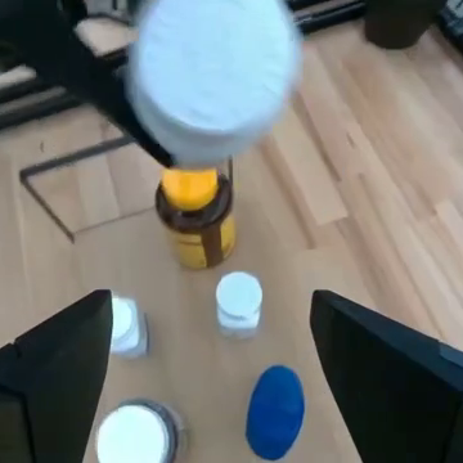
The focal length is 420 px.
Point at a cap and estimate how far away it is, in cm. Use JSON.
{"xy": [133, 432], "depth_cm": 29.8}
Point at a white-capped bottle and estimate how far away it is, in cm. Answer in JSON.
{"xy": [238, 287], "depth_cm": 36.7}
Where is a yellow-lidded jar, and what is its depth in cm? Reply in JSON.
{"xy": [196, 194], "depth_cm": 35.1}
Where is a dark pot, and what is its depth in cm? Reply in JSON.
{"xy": [399, 19], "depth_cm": 56.6}
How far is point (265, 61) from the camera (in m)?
0.115
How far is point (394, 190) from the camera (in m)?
0.522
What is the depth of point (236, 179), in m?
0.560
